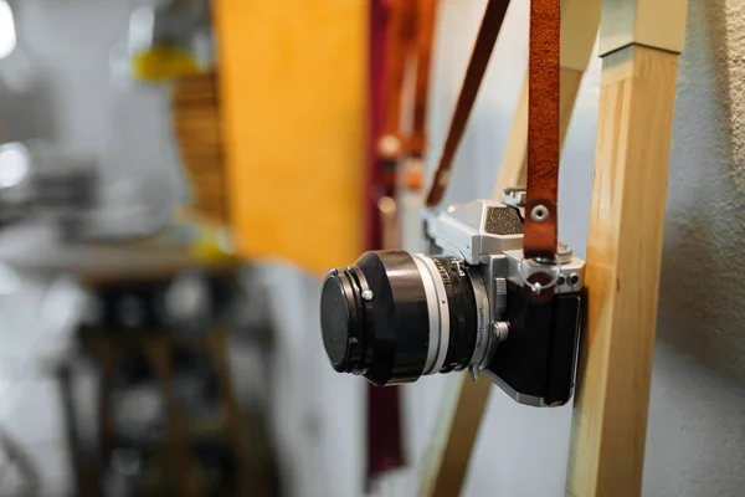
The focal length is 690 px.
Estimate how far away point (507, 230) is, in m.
0.340
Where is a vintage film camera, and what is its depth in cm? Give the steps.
Location: (460, 310)
Endpoints: (323, 307), (579, 310)
Size in pixels = sqrt((579 - 323)^2 + (310 - 307)^2) = 256 px
True size: about 12.7 cm
Depth = focal length * true size / size in pixels = 690 * 12.7 / 256 = 34.2 cm
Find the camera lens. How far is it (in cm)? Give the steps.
Location: (399, 317)
Endpoints: (320, 319), (477, 312)
Size in pixels = sqrt((477 - 320)^2 + (319 - 312)^2) = 157 px
True size: about 7.8 cm
Depth = focal length * true size / size in pixels = 690 * 7.8 / 157 = 34.3 cm
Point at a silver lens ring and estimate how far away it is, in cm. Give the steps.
Location: (435, 313)
Endpoints: (427, 256), (438, 372)
Size in pixels = sqrt((438 - 427)^2 + (372 - 256)^2) = 117 px
True size: about 5.8 cm
Depth = focal length * true size / size in pixels = 690 * 5.8 / 117 = 34.2 cm
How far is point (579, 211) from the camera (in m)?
0.463
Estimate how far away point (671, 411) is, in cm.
39.8
